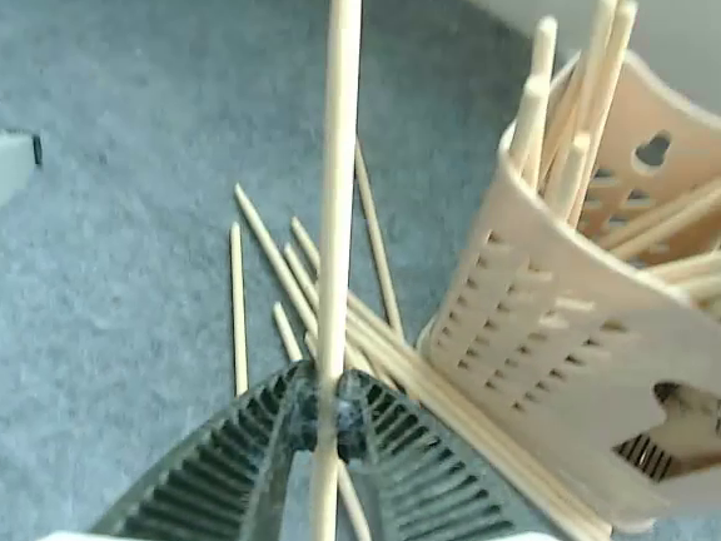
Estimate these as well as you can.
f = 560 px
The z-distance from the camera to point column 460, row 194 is 0.362 metres.
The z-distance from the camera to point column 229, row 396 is 0.287 metres.
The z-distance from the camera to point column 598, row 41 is 0.174 metres.
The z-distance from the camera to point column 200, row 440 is 0.097 metres.
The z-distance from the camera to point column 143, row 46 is 0.392 metres.
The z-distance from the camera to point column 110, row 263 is 0.314 metres.
